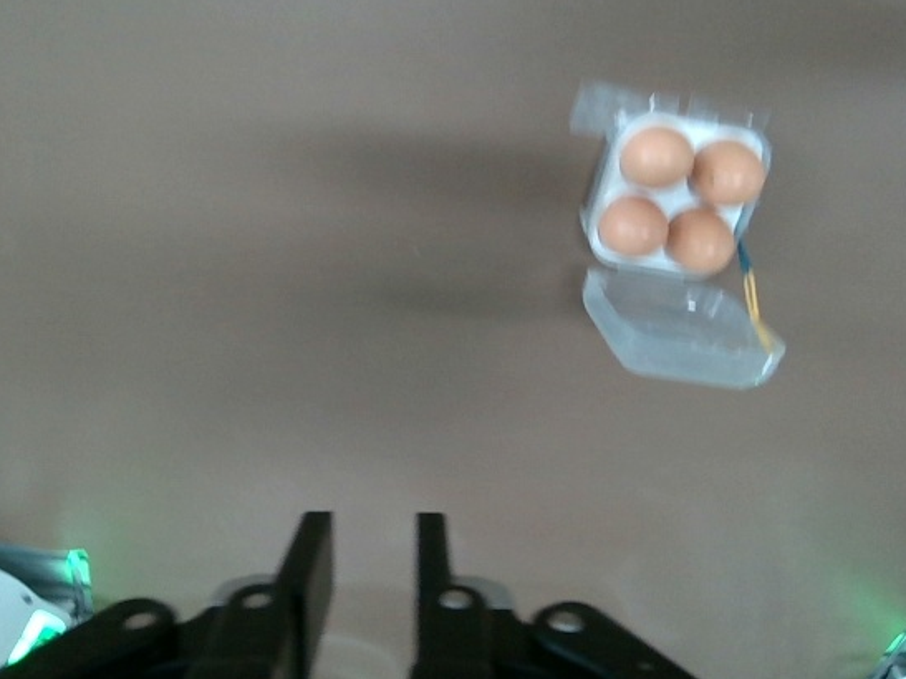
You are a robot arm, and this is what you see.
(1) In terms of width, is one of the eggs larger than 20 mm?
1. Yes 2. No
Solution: 1
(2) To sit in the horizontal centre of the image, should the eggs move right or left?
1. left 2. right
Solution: 1
